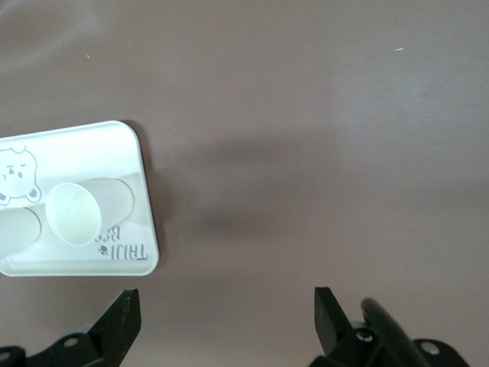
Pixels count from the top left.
Am I, at my fingertips, closer than 20 cm to the cup seen at [89, 206]?
nope
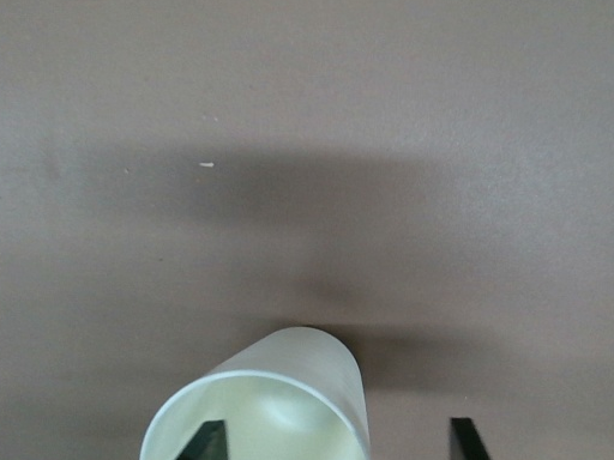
Am I, at my fingertips, closer than 4 cm to the cup seen at [287, 397]?
nope
